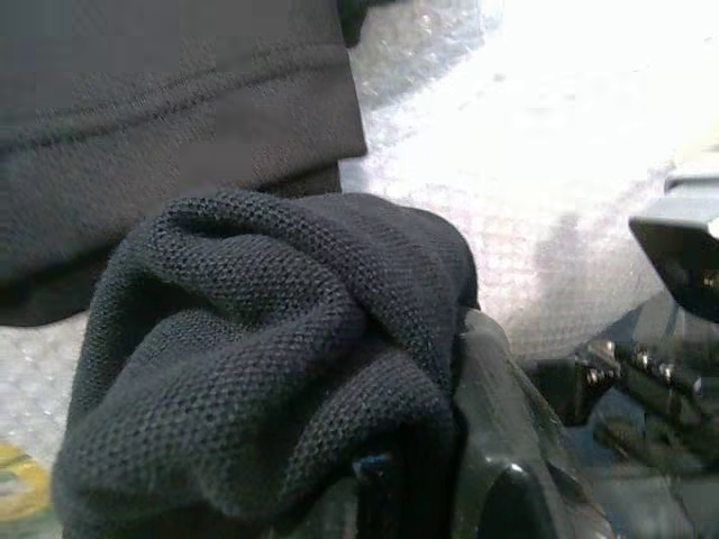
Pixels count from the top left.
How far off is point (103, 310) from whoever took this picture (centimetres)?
7.5 cm, roughly.
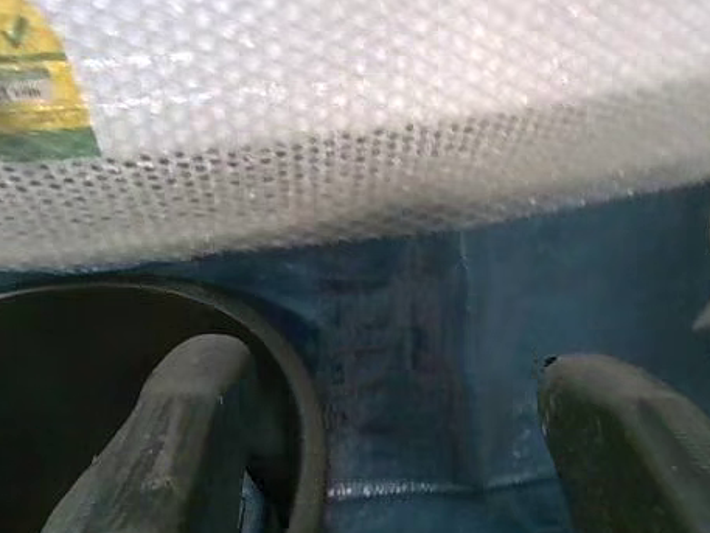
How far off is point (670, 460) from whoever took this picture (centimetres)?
6.7 cm, roughly.
